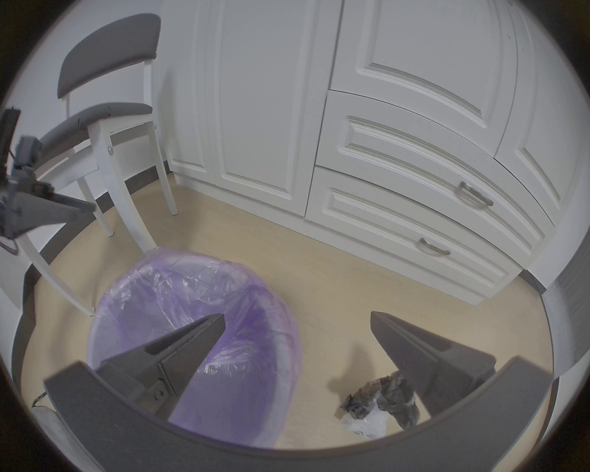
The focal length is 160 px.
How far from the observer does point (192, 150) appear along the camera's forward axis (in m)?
0.542

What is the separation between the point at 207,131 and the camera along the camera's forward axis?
455mm

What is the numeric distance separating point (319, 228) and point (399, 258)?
28.3cm

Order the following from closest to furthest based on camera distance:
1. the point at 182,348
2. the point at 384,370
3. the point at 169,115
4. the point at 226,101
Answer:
the point at 182,348 < the point at 384,370 < the point at 226,101 < the point at 169,115

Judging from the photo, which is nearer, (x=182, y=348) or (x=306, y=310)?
(x=182, y=348)

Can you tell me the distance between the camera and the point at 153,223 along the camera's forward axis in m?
0.527

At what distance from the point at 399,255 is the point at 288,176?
41.7 centimetres

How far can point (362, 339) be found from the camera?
0.336 meters

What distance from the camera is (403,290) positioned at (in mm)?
447

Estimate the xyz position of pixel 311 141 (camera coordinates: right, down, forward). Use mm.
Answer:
(42, -233, 357)

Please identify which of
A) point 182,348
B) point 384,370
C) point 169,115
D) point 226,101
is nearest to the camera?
point 182,348

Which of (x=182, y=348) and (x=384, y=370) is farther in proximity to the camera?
(x=384, y=370)

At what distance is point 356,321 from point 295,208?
37.7 cm

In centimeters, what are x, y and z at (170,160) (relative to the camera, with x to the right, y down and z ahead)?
(-65.0, -39.4, 64.7)

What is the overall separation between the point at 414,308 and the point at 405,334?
0.503m

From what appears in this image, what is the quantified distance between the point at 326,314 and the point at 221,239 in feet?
1.339

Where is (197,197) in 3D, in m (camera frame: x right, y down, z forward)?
(-0.467, -0.185, 0.681)

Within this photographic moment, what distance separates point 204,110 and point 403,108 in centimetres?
57.7

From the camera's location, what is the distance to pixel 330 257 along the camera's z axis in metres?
0.520

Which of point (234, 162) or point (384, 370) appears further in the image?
point (234, 162)

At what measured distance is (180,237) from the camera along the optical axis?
50.1cm

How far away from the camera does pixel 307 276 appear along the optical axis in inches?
18.07

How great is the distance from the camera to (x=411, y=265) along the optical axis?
0.447 meters
